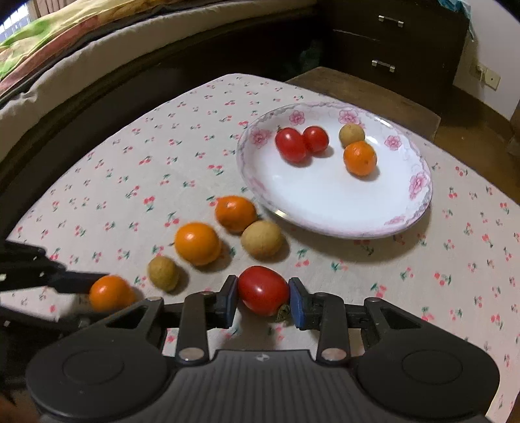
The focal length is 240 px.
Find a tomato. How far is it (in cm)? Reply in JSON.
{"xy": [263, 290], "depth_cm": 13.2}
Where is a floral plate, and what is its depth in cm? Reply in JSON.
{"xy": [419, 182], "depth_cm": 19.1}
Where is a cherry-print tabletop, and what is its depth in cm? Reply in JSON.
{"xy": [455, 292], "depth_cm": 15.5}
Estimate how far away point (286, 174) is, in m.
0.230
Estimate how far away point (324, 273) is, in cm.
17.8
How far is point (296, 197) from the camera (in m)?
0.214
